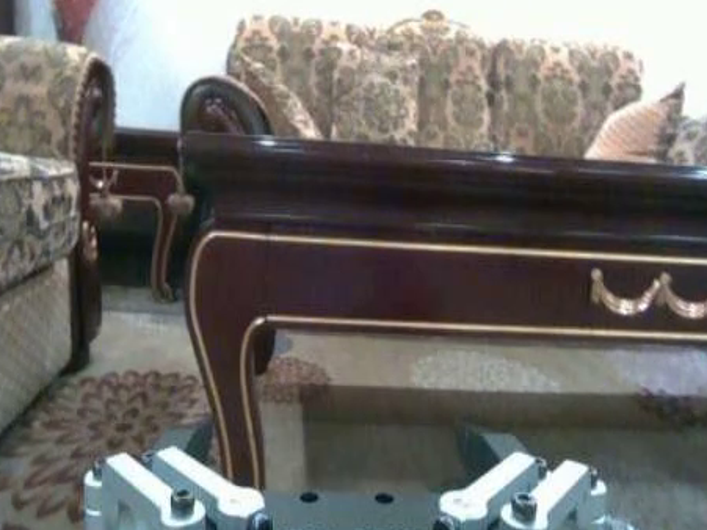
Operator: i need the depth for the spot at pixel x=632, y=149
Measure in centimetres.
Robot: 222.3 cm
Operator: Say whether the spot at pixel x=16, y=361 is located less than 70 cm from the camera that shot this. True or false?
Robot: false
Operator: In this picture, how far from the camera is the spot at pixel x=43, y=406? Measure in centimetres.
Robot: 112.9 cm
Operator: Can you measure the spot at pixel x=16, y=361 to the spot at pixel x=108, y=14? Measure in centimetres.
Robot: 195.1 cm
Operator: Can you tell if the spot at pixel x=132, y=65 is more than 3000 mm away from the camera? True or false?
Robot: false
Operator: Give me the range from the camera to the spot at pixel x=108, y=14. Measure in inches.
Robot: 97.7 in
